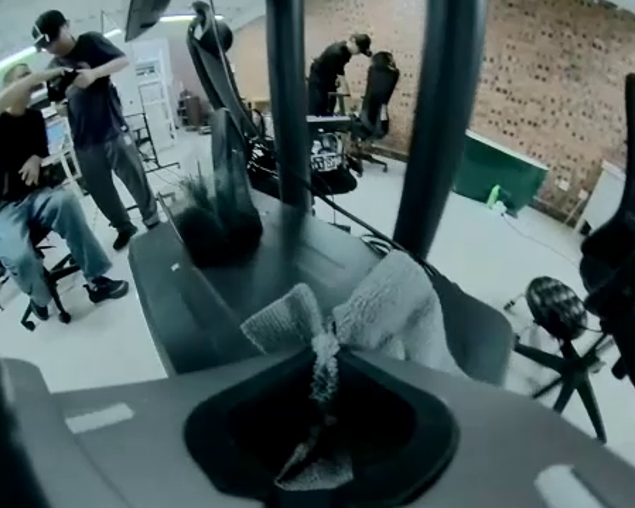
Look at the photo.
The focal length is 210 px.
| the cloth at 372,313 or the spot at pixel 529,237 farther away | The spot at pixel 529,237 |
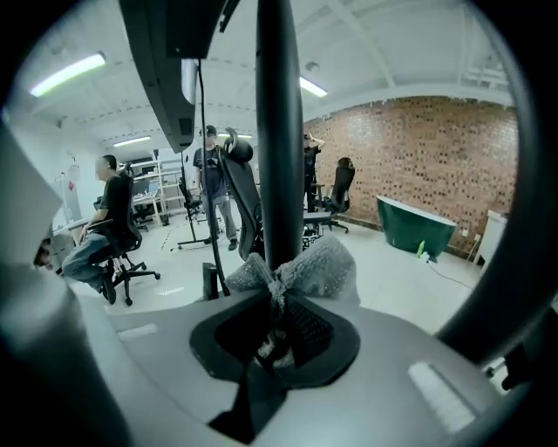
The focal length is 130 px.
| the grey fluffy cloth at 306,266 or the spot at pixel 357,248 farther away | The spot at pixel 357,248 |
